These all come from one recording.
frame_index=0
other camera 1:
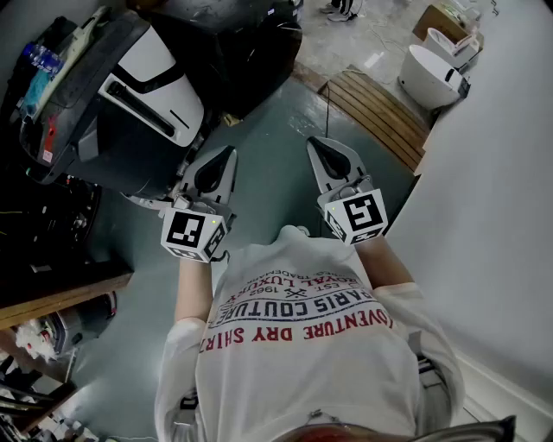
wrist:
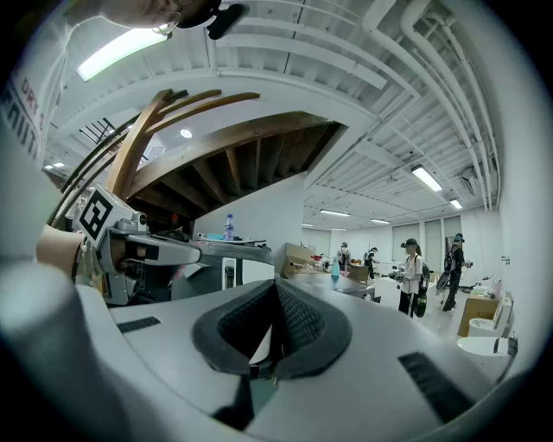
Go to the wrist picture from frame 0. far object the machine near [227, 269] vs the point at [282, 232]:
the point at [282, 232]
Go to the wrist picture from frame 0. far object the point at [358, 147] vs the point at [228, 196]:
the point at [228, 196]
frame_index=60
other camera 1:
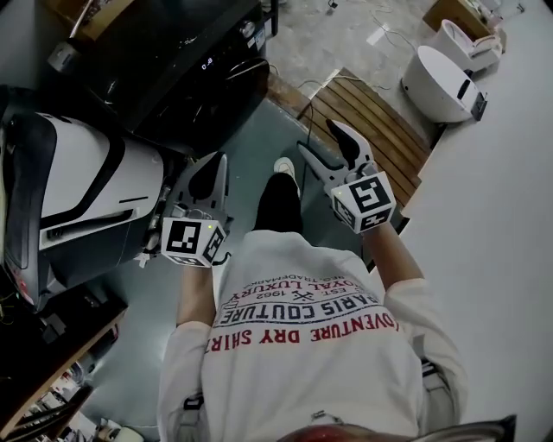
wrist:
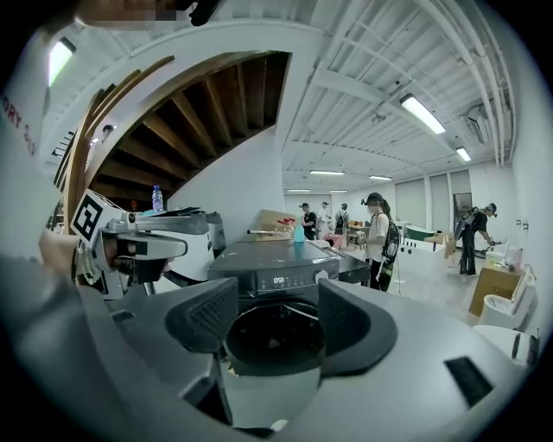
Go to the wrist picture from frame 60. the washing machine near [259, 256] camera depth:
65 centimeters
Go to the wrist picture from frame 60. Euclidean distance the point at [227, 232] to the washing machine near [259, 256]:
139 centimeters
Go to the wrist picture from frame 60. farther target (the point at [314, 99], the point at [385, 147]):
the point at [385, 147]
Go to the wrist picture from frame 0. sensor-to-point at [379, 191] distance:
291 centimeters
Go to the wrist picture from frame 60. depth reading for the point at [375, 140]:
224 centimeters
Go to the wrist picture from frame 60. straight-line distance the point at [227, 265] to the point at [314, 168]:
429 centimeters
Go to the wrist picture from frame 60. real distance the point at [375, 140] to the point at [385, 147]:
53 centimeters
